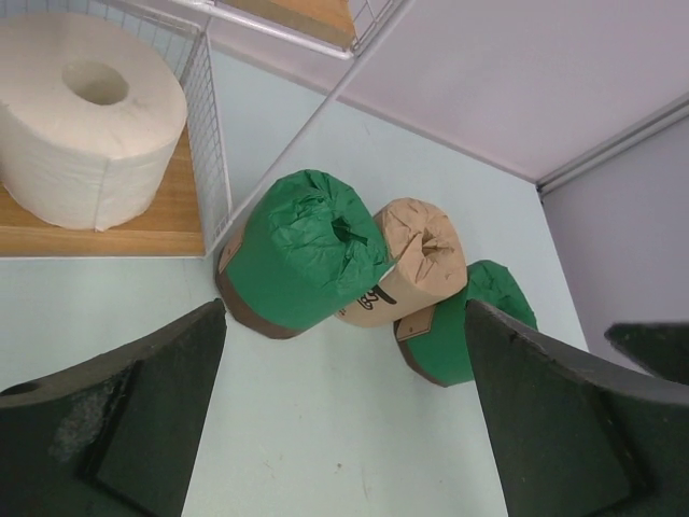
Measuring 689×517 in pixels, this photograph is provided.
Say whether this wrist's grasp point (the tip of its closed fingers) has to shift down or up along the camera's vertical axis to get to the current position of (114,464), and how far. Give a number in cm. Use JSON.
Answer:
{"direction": "down", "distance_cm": 2.1}

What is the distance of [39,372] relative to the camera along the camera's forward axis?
0.930 feet

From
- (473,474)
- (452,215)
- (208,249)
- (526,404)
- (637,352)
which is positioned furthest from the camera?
(452,215)

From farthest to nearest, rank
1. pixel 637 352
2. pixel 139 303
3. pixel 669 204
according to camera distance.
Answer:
pixel 669 204
pixel 139 303
pixel 637 352

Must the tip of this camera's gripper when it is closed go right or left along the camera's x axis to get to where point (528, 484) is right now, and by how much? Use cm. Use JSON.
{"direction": "right", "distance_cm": 4.5}

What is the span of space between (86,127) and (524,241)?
2.226ft

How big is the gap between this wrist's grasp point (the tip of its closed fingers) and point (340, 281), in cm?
15.6

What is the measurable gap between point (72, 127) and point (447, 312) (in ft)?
1.099

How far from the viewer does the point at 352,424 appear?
402mm

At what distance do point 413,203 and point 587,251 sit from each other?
0.581m

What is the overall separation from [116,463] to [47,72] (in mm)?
262

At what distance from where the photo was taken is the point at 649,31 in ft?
1.880

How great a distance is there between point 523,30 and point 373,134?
0.770ft

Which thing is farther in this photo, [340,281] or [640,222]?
[640,222]

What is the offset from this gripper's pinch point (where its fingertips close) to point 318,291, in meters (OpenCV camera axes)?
(-0.020, 0.004, 0.157)

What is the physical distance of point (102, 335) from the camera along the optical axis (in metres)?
0.313

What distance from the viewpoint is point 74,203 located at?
0.288m

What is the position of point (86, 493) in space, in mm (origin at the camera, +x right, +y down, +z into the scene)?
(-46, 40, 72)

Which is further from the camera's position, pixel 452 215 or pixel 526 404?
pixel 452 215

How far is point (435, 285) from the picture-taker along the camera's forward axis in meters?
0.378

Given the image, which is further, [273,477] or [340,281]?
[273,477]

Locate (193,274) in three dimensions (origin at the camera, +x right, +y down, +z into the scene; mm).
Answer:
(-137, 11, 372)

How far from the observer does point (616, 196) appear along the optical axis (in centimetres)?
78.4

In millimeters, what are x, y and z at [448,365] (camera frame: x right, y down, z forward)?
(103, 107, 434)

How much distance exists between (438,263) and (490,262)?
7.4 centimetres

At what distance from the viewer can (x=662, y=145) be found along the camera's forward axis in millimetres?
731

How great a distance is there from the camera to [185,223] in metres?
0.373
